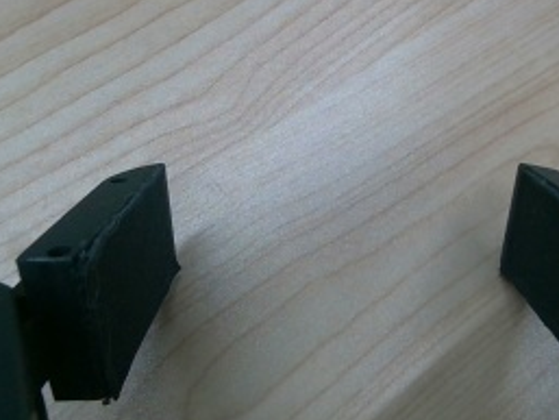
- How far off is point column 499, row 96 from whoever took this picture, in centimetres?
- 12.4 cm, roughly.
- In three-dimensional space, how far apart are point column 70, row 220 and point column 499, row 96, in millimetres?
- 108 mm or so.
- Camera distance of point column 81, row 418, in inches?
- The camera is 3.7 in from point column 81, row 418.
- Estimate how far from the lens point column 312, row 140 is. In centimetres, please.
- About 12.0 cm from the camera.
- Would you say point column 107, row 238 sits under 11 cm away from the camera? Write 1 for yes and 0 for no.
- 1
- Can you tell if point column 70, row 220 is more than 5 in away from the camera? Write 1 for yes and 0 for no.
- 0
